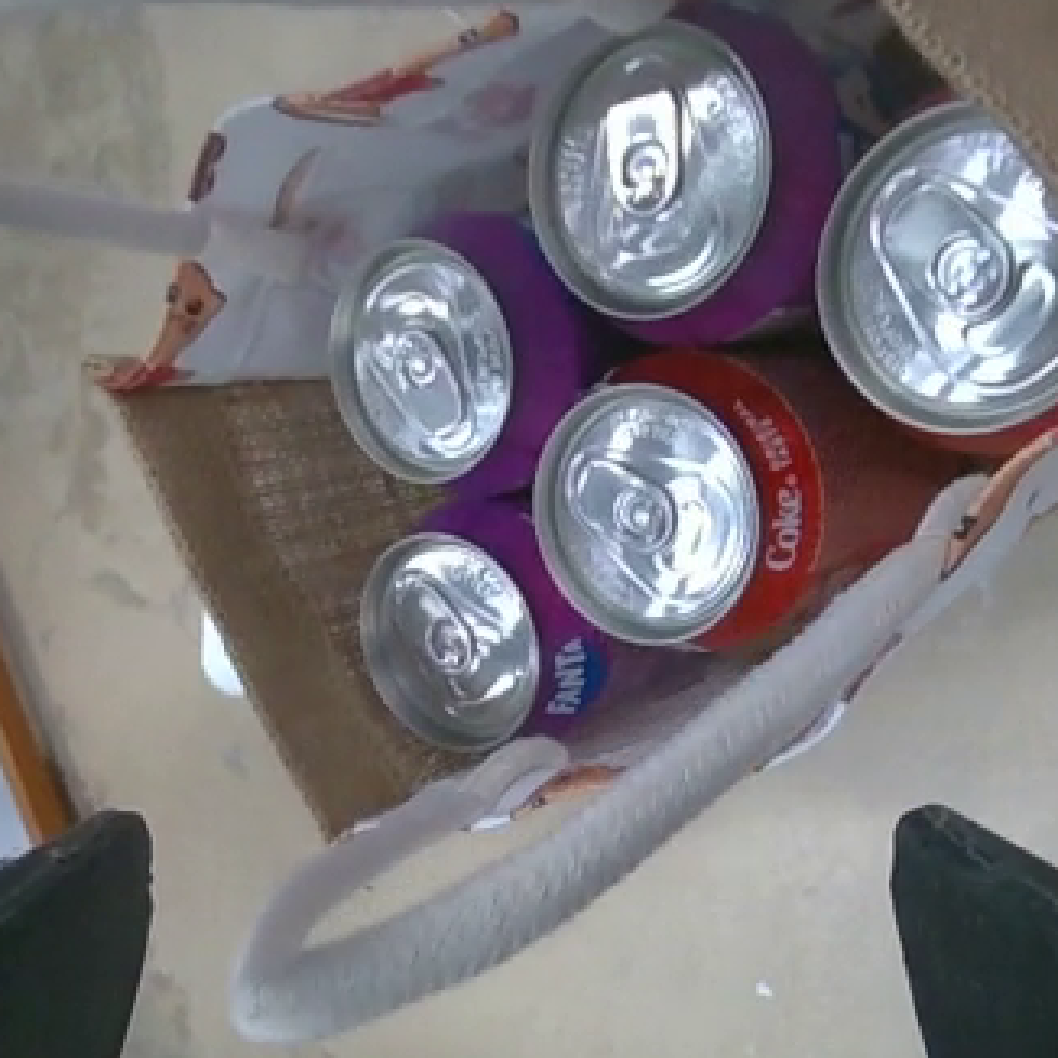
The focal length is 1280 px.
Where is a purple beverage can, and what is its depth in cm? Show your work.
Location: (686, 150)
Edge pixels: (688, 8), (688, 342)
Size in the image = 342 - 8 = 334 px
Actual size ≈ 6.0 cm
Depth = focal length · actual size / size in the image = 1280 · 6.0 / 334 = 23.0 cm
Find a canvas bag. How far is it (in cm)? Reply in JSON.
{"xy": [1053, 11], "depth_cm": 20.1}
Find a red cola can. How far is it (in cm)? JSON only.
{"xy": [715, 491], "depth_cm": 25.2}
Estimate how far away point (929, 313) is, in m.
0.22
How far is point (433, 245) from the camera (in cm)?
27.5
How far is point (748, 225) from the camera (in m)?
0.23
